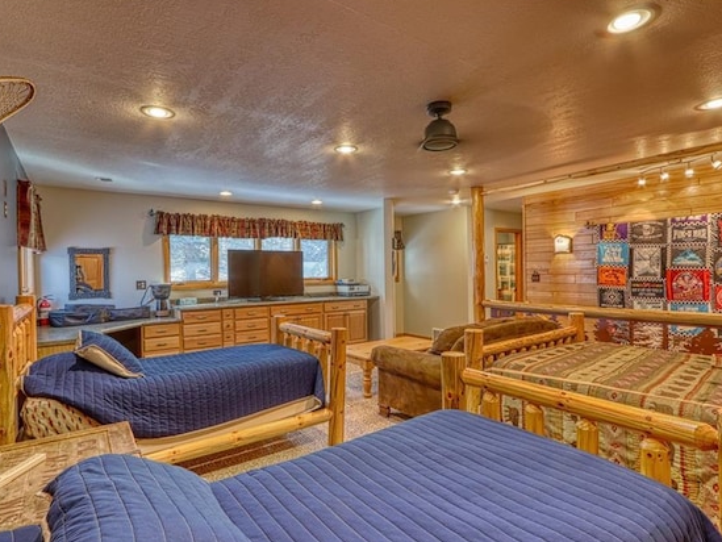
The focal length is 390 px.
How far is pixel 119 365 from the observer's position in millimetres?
2383

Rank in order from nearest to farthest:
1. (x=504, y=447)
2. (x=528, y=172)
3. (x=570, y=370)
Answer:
(x=504, y=447) → (x=570, y=370) → (x=528, y=172)

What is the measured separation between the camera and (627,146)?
351 centimetres

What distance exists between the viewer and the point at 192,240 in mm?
5599

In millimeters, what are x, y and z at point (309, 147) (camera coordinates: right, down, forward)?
(-442, -1043, 3285)

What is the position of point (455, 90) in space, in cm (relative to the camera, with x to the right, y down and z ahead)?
(54, -105, 229)

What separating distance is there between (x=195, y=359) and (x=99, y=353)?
79 cm

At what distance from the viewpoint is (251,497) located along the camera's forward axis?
1.19 m

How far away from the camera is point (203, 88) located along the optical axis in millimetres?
2145

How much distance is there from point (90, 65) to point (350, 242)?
546 centimetres

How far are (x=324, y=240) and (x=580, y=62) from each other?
5092 mm

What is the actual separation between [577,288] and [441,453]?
4.90 m

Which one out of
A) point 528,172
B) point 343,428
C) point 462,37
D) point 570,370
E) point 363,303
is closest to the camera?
point 462,37

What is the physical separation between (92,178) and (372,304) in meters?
4.36

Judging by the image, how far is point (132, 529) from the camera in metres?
0.76

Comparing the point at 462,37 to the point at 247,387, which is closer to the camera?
the point at 462,37

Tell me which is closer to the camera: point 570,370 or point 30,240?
point 570,370

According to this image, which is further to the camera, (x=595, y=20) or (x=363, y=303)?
(x=363, y=303)

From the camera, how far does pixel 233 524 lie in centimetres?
100

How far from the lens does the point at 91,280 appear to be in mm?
4726

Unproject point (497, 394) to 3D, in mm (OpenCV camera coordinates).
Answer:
(646, 585, 1885)

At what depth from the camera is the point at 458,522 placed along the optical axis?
3.49ft

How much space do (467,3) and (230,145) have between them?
86.3 inches
